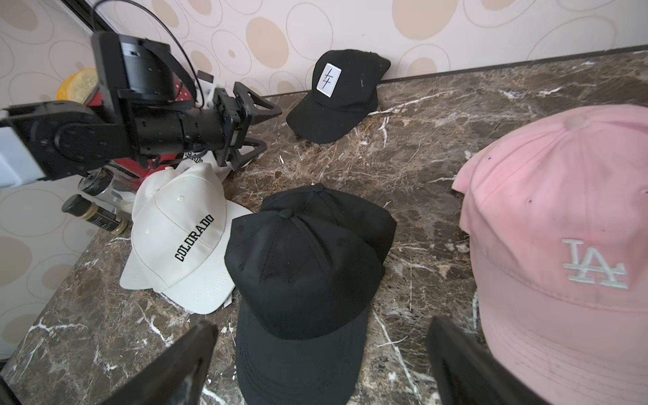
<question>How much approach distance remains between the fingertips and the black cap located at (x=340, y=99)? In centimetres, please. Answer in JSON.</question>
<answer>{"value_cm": 40.3}</answer>
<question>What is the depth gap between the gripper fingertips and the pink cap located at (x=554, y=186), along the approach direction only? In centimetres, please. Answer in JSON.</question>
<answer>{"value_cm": 12.8}</answer>
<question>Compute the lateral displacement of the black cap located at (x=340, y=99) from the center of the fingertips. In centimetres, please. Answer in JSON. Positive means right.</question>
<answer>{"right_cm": 3.0}</answer>
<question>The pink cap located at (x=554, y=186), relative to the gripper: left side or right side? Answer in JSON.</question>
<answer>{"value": "right"}</answer>
